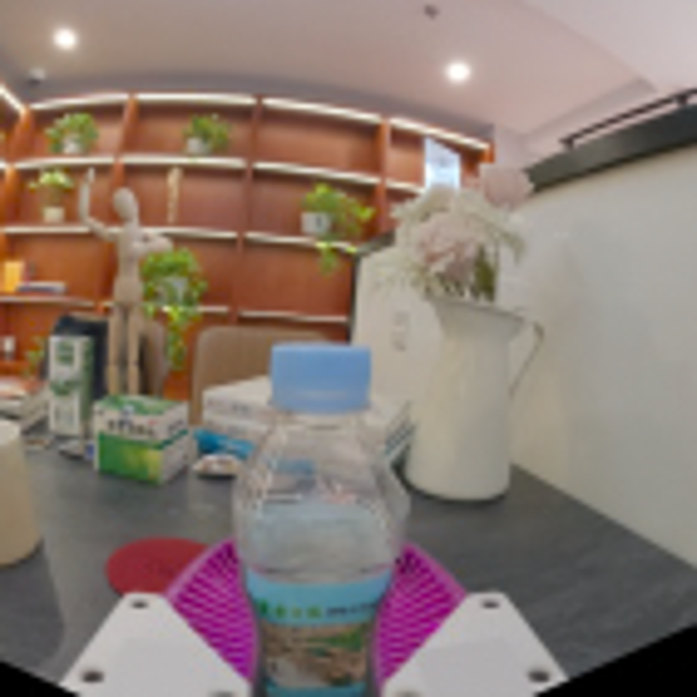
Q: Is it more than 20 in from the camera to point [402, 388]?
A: Yep.
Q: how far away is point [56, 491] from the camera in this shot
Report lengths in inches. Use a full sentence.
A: From the lens, point [56, 491] is about 13 in away.
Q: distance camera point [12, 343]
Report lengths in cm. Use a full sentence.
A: Relative to the camera, point [12, 343] sits at a depth of 211 cm.
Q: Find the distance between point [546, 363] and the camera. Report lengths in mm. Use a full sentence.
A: The distance from the camera to point [546, 363] is 539 mm.
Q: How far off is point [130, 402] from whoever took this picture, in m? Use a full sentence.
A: Point [130, 402] appears at a camera distance of 0.41 m.
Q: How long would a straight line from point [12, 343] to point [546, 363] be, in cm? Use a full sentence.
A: The straight-line distance between point [12, 343] and point [546, 363] is 284 cm.
